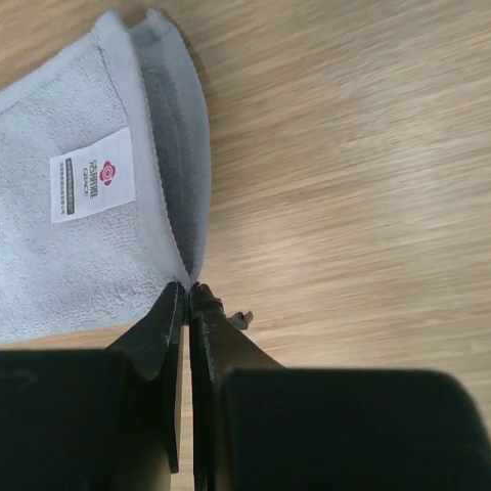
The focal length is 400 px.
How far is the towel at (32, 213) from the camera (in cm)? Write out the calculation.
True size ≈ 14.0 cm
Opposite edges: (11, 85), (52, 333)
Size in the image = √((52 − 11)² + (333 − 85)²) = 251 px
Depth = focal length × true size / size in the image = 400 × 14.0 / 251 = 22.3 cm
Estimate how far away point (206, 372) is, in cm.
7.6
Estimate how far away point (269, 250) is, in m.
0.20
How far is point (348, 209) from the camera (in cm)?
18.6
